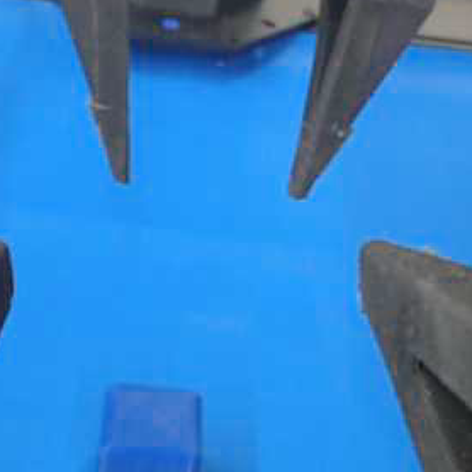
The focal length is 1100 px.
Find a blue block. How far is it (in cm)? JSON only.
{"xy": [148, 457], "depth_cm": 43.0}
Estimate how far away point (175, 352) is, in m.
0.53
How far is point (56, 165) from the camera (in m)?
0.63
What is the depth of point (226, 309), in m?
0.56
